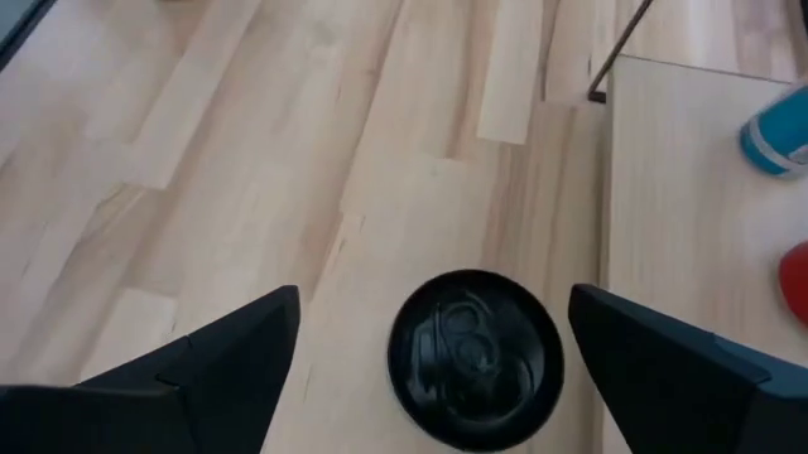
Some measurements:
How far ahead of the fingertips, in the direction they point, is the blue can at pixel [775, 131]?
168 mm forward.
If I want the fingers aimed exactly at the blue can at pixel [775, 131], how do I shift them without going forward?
Adjust 229 mm right and 24 mm up.
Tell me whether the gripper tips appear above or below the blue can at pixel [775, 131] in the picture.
In the picture, the gripper tips are below the blue can at pixel [775, 131].
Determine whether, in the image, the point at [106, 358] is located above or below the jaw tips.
In the image, the point at [106, 358] is below the jaw tips.
